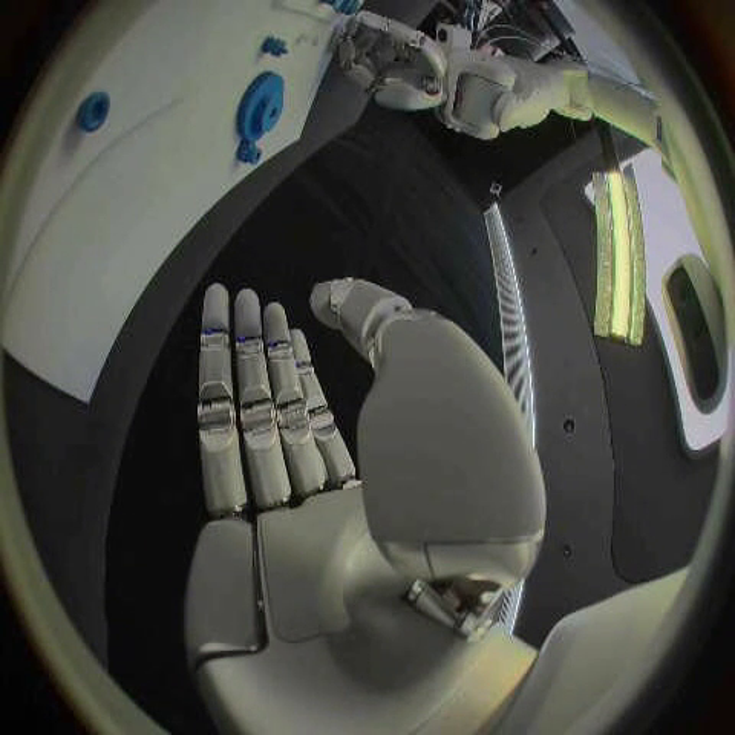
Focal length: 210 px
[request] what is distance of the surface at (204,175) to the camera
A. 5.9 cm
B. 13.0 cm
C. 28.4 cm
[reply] B. 13.0 cm
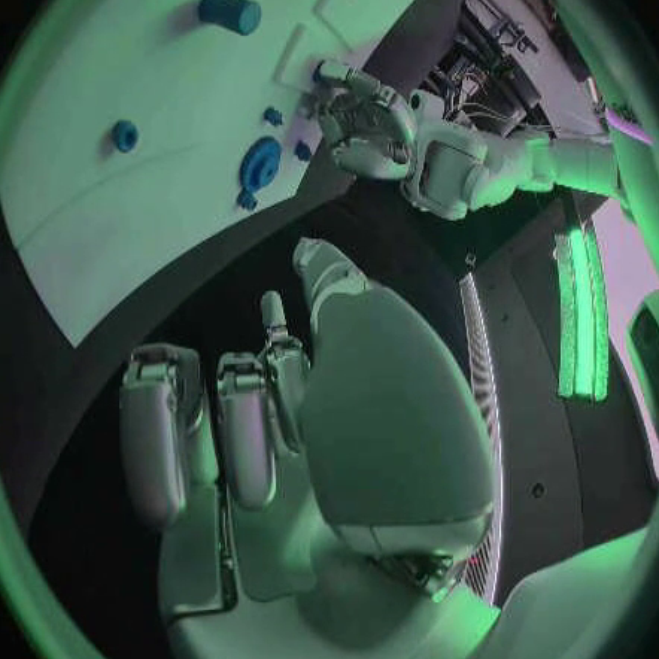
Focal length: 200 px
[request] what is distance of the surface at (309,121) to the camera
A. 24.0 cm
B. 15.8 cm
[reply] A. 24.0 cm
